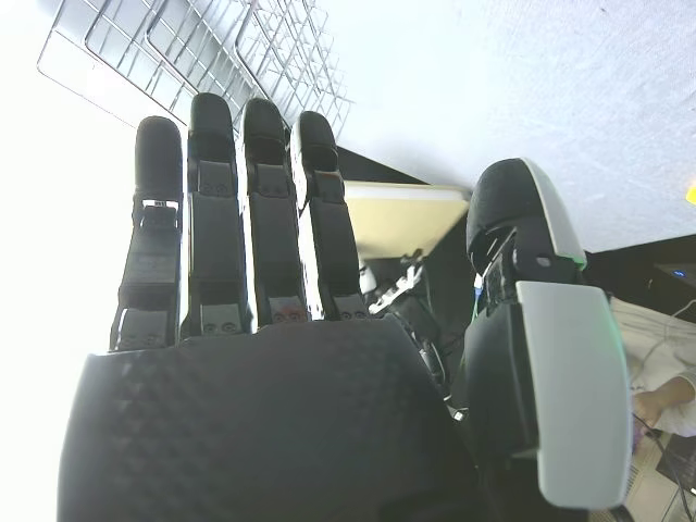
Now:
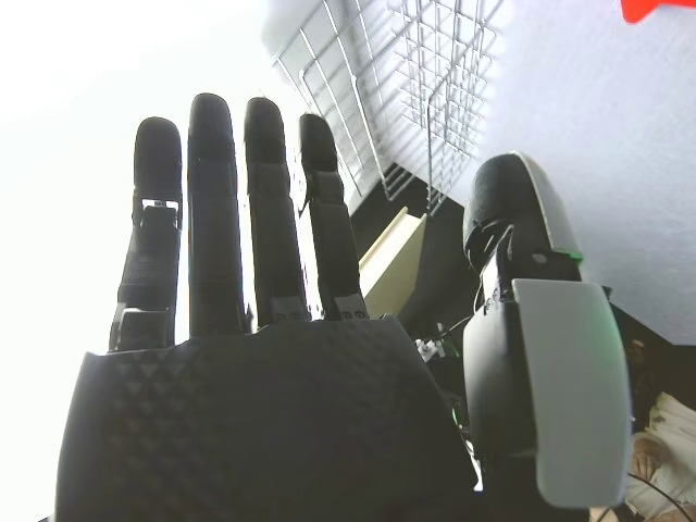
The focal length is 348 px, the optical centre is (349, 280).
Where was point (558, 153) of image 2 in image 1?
[427, 80]
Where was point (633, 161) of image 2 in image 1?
[499, 72]
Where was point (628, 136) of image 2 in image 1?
[485, 45]
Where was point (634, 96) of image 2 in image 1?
out of view
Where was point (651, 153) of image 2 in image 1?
[514, 60]
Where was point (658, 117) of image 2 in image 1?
[507, 16]
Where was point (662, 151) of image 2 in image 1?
[523, 55]
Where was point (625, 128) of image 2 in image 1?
[480, 36]
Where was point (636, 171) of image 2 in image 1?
[506, 83]
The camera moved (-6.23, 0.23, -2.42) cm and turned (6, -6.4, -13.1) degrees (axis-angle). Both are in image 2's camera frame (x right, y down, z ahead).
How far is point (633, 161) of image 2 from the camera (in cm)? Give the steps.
Match in image 1: (499, 72)
Lens distortion: too large to triangulate
Depth by eye ≈ 25.7 cm
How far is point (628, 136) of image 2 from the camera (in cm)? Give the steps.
Match in image 1: (485, 45)
Lens distortion: too large to triangulate
Depth by eye ≈ 24.3 cm
